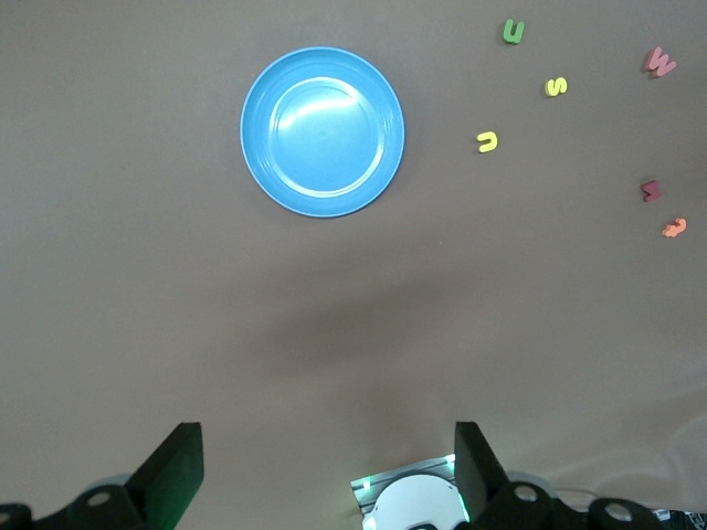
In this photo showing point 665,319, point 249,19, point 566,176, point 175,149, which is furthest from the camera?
point 665,319

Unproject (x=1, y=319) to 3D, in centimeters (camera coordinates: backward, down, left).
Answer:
(-57.5, 6.7, 48.1)

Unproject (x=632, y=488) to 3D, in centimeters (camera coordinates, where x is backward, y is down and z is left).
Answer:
(-72.2, 37.2, -46.9)

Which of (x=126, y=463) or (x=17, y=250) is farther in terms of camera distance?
(x=126, y=463)

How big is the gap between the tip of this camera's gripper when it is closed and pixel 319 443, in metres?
0.537

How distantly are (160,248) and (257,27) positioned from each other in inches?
11.86

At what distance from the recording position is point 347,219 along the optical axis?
56.7 centimetres

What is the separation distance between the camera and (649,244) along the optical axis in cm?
60.5

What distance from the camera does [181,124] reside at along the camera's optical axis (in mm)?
523

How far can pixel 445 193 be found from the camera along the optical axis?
567mm

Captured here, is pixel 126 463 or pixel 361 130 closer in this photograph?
pixel 361 130

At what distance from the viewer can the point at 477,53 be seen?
52.3 centimetres

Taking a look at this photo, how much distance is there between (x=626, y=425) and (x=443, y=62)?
62.7 cm

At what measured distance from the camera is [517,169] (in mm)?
564

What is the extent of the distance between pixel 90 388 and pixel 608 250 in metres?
0.766

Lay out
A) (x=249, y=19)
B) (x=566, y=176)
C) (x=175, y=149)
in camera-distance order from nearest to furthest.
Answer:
(x=249, y=19), (x=175, y=149), (x=566, y=176)

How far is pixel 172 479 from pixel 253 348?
49.4cm

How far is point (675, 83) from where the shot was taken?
54.7cm

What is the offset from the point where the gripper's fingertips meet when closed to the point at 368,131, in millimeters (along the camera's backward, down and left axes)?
(-369, -234, -25)

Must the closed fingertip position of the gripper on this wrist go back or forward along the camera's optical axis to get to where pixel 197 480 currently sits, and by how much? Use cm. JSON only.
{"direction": "back", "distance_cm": 1.9}

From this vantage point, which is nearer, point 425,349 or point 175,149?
point 175,149

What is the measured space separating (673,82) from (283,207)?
0.528m

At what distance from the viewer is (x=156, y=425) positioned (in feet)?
2.077

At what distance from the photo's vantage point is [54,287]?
56.7 cm

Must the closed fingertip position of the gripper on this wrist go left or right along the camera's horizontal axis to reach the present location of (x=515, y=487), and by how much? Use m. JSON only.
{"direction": "right", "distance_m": 0.051}

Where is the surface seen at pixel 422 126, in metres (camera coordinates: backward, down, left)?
(-0.542, -0.182, -0.083)

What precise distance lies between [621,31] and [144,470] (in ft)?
2.178
